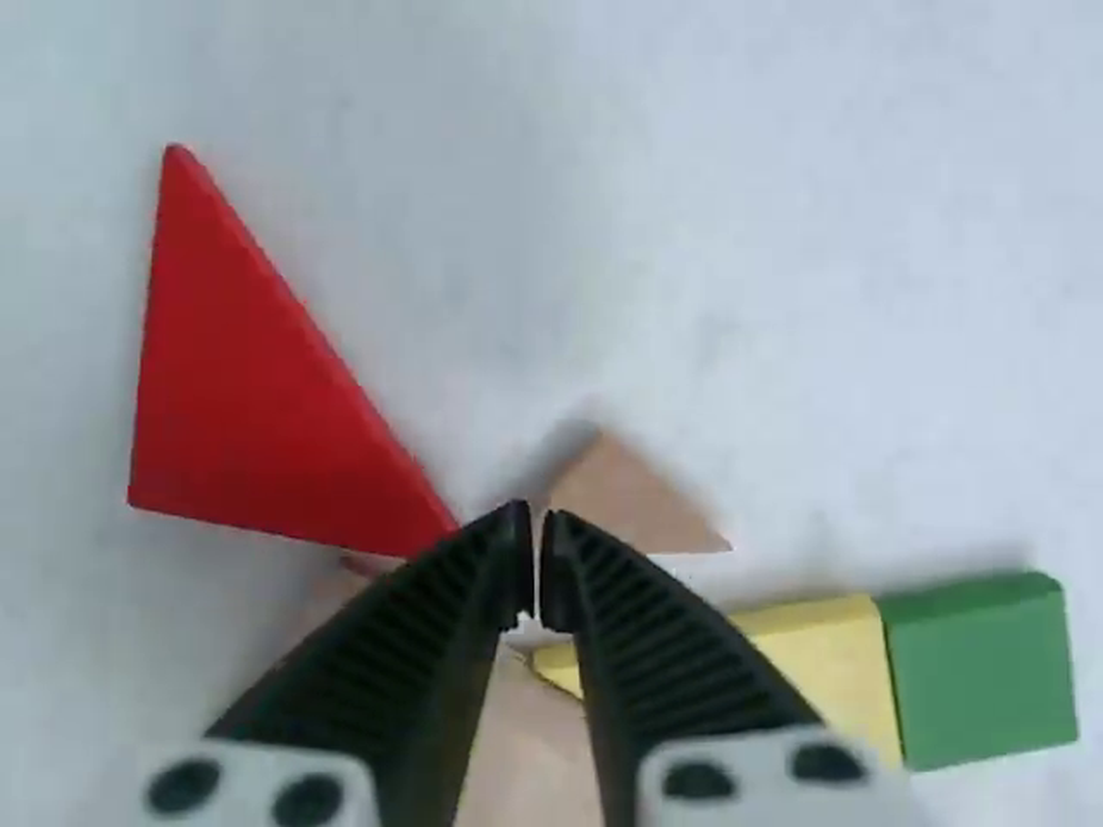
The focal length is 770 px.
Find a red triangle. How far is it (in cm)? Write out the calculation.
Location: (243, 388)
Edges: (131, 468), (321, 330)
Size in pixels = √((321 - 131)² + (468 - 330)²) = 235 px
Actual size ≈ 4.6 cm
Depth = focal length × actual size / size in pixels = 770 × 4.6 / 235 = 15.1 cm
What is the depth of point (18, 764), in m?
0.166
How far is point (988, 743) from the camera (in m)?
0.157
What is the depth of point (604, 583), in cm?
10.7
